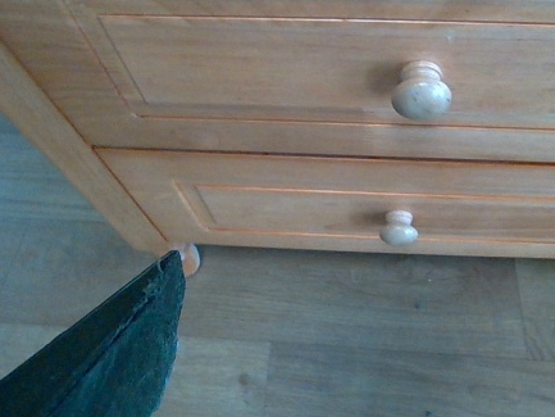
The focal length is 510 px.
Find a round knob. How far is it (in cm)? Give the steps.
Position in the image: (422, 98)
Edges: (414, 119), (433, 63)
Size in the image = √((433 - 414)² + (119 - 63)²) = 59 px
Real size ≈ 2.5 cm
Distance = focal length · real size / size in the image = 510 · 2.5 / 59 = 21.6 cm
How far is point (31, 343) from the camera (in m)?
0.487
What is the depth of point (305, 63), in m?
0.223
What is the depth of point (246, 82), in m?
0.236
